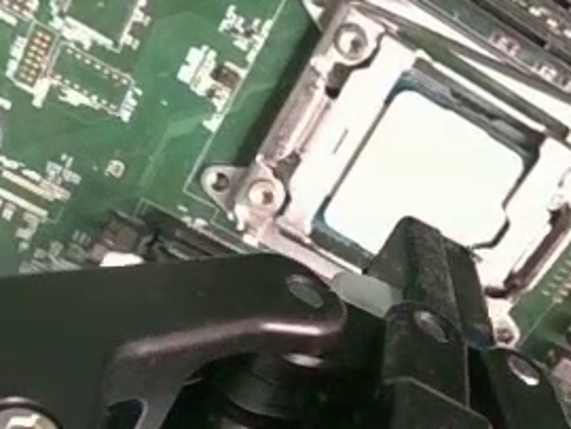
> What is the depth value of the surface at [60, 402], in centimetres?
7.5 centimetres.
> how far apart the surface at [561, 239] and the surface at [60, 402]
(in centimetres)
17.8 centimetres.
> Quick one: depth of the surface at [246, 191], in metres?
0.231 metres.
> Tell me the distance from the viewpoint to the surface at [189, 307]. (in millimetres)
98 millimetres.
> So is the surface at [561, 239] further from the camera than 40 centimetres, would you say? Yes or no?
No.
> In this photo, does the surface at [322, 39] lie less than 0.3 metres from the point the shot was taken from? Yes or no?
Yes.
